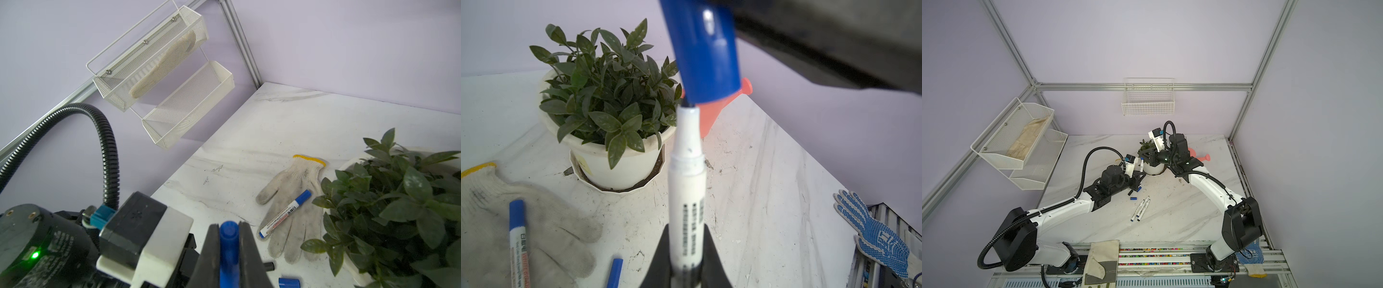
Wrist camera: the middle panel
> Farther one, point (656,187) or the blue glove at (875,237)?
the blue glove at (875,237)
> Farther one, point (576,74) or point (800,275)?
point (800,275)
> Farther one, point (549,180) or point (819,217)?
point (819,217)
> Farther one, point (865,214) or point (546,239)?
point (865,214)
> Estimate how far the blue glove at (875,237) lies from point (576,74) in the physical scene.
around 0.660 m
